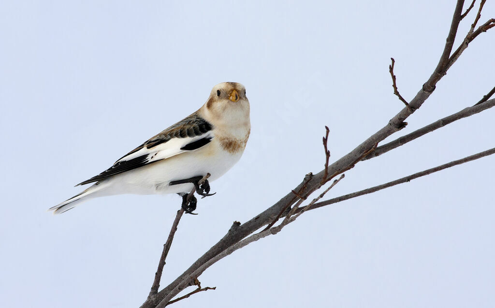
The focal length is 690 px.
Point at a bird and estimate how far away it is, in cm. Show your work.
Pixel: (181, 153)
Opposite edges: (54, 212), (249, 115)
Size in pixels = √((249 - 54)² + (212 - 115)²) = 218 px
True size ≈ 15.4 cm
Distance = focal length · true size / size in pixels = 690 · 15.4 / 218 = 48.7 cm
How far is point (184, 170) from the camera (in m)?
0.478
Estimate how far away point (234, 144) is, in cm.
48.1
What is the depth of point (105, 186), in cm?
50.5
